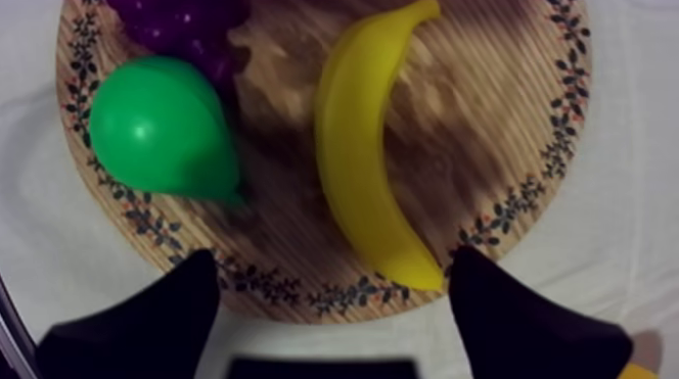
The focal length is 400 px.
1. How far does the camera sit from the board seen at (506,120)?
The camera is 7.9 inches from the board seen at (506,120).
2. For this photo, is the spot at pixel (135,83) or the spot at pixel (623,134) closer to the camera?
The spot at pixel (135,83), it seems.
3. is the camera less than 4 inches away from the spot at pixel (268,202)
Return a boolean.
false
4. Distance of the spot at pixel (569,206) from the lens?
Estimated at 8.7 inches.
